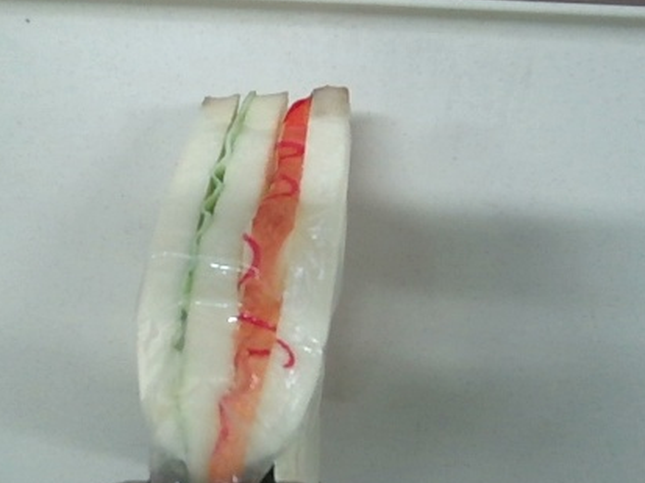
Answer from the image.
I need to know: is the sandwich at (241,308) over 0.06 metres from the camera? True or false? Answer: True
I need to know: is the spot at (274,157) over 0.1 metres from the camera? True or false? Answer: True
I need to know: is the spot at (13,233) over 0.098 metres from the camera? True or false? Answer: True
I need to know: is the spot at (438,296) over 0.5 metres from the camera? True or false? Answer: False
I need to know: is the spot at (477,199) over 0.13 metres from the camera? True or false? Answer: True
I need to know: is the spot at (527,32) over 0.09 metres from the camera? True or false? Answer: True
